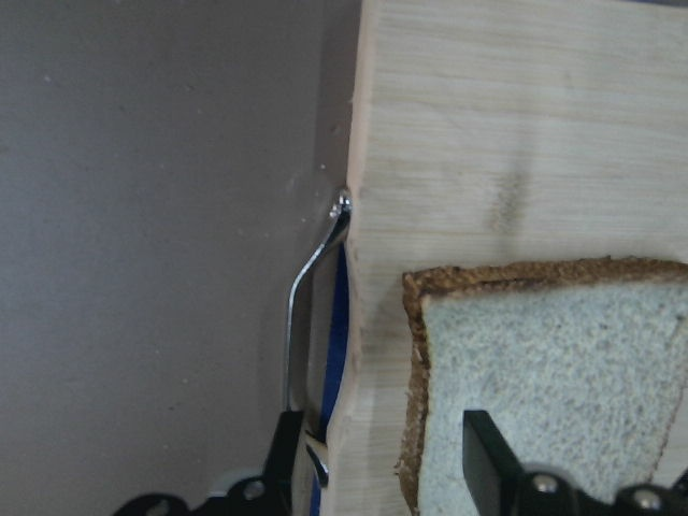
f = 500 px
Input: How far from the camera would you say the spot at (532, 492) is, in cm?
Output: About 10.7 centimetres.
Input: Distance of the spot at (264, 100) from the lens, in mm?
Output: About 154 millimetres.
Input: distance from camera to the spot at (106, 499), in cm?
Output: About 19.2 centimetres.
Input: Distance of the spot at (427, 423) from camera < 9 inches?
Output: Yes.
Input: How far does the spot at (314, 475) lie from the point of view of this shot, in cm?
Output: About 20.7 centimetres.
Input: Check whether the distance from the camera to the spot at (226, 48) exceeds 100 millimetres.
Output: Yes.
